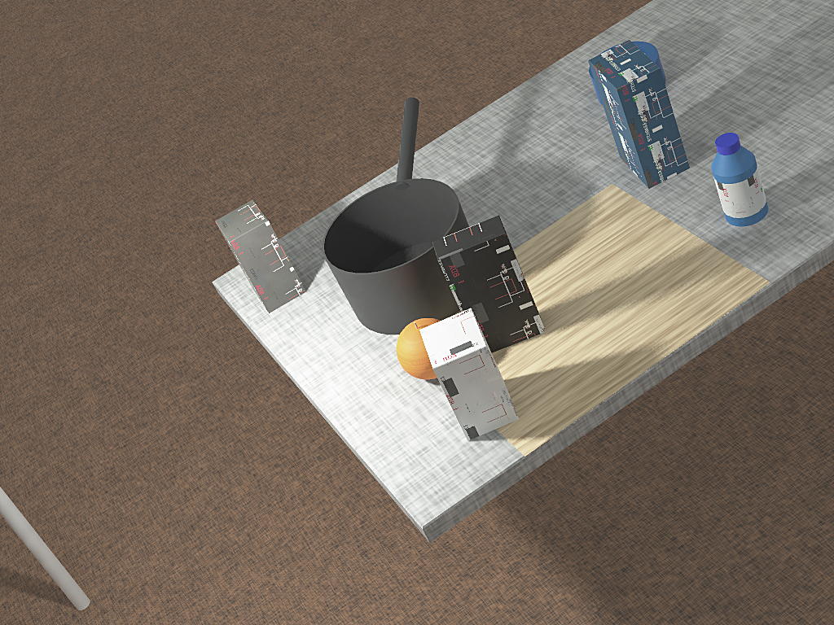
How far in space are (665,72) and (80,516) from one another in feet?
4.815

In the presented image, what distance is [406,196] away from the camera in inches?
82.69

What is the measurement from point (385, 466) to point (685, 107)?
742 millimetres

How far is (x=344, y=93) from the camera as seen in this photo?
382.9cm

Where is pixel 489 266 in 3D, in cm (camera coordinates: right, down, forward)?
(9.1, -5.7, 183.9)

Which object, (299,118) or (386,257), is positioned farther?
(299,118)

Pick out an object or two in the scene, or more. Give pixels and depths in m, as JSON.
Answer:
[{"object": "pot", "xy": [393, 241], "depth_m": 2.144}, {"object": "box", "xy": [468, 374], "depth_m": 1.755}]

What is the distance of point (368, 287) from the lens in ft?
6.455

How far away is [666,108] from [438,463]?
0.589 metres

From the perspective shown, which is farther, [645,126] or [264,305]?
[264,305]

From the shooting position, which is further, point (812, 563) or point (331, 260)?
point (812, 563)

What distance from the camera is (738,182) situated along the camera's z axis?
74.29 inches

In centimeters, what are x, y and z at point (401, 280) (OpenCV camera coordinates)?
(-2.0, -4.2, 195.0)

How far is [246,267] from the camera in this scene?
2.110 m

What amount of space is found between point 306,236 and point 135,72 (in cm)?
226.2

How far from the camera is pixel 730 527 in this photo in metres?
2.347

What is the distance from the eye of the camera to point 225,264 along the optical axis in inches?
134.90

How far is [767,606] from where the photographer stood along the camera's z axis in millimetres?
2214
